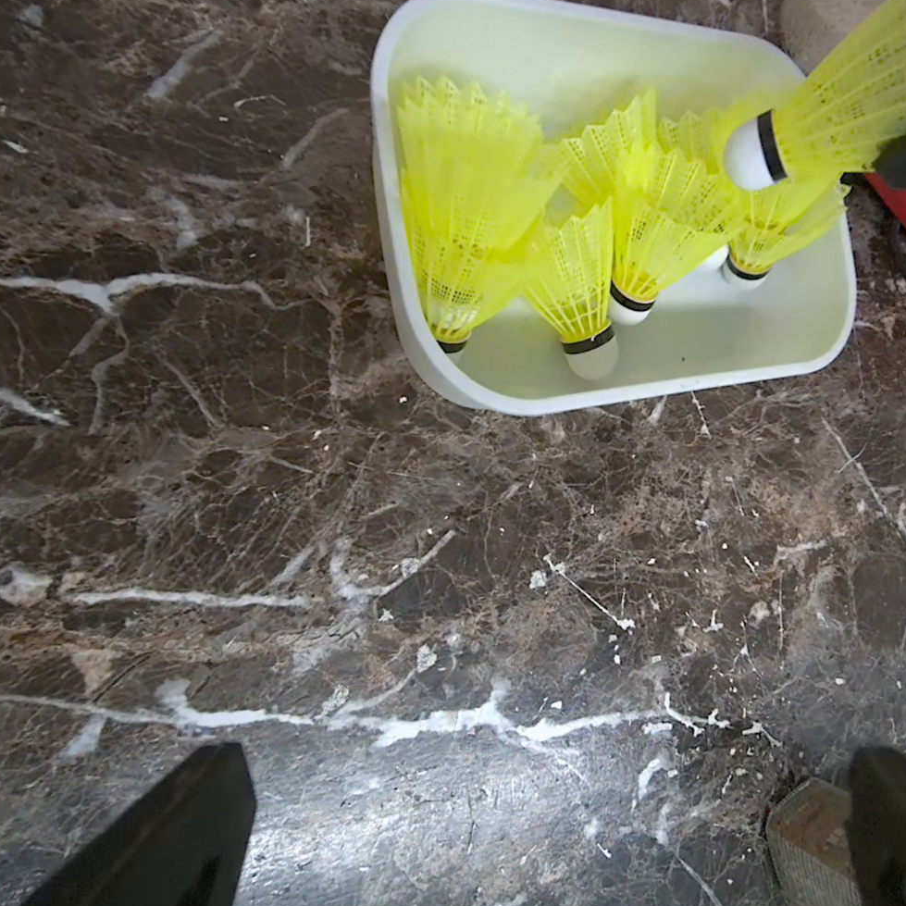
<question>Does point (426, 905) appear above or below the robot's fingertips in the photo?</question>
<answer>below</answer>
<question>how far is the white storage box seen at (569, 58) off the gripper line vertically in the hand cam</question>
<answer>up by 0.099 m</answer>
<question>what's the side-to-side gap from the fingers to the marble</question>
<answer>left by 0.170 m</answer>
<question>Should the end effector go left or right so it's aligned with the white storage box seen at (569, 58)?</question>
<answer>right</answer>
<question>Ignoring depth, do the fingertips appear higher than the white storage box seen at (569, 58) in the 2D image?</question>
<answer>no</answer>
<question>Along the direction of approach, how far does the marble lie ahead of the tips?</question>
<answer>0.130 m</answer>
